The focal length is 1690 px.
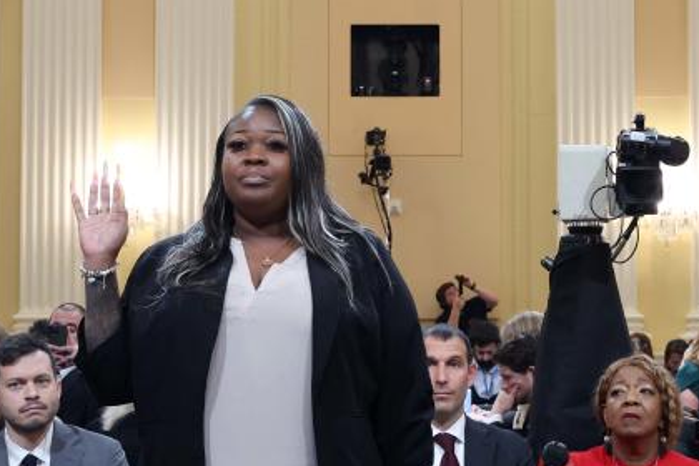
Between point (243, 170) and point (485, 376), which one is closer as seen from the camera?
point (243, 170)

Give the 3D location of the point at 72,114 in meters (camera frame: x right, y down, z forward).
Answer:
(-2.18, -0.94, 13.28)

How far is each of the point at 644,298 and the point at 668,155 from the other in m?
6.90

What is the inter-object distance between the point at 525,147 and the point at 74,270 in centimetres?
368

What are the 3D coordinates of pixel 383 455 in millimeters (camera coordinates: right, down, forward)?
(70, 456, 3476)

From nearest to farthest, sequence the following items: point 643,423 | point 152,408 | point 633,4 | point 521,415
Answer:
point 152,408
point 643,423
point 521,415
point 633,4

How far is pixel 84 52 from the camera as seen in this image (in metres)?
13.3

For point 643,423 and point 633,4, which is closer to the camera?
point 643,423

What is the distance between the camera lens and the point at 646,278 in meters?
13.2

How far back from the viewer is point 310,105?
13.4 metres

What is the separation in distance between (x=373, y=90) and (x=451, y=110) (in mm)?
648

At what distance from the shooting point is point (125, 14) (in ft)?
43.9

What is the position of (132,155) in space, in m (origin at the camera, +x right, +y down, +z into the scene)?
(-1.71, -0.61, 13.30)

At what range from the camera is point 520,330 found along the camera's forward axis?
7622 millimetres

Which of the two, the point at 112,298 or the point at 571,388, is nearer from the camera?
the point at 112,298

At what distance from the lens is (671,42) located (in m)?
13.3

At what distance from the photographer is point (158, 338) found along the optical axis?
3.32 meters

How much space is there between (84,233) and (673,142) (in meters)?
3.53

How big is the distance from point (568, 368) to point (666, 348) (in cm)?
697

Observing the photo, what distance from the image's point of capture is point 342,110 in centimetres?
1346

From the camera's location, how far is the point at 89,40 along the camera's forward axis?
43.7 feet

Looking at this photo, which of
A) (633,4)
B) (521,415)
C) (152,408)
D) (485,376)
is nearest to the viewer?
(152,408)

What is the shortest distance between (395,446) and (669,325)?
10.0 metres
